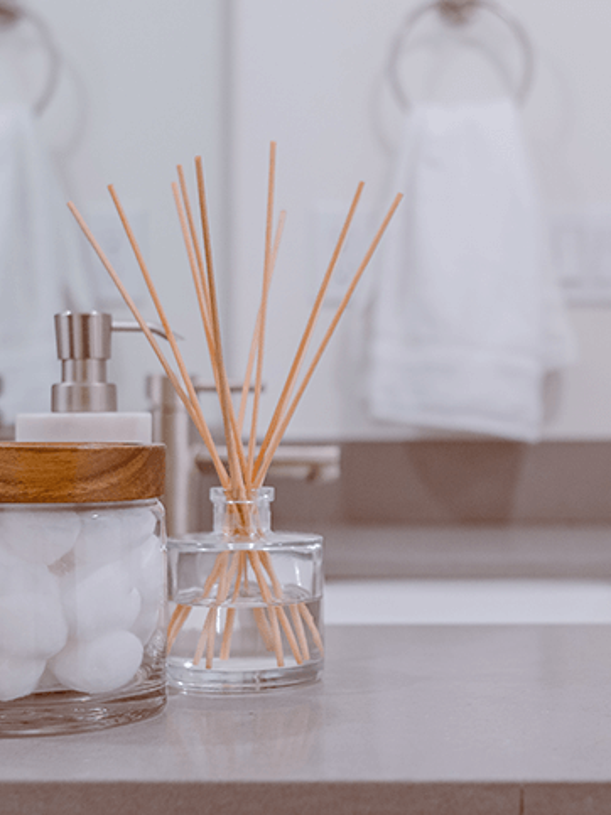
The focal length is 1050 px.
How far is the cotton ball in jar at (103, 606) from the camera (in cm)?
45.6
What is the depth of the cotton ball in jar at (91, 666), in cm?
46.0
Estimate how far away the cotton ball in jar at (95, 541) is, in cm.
46.3
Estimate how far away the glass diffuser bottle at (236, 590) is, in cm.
54.2
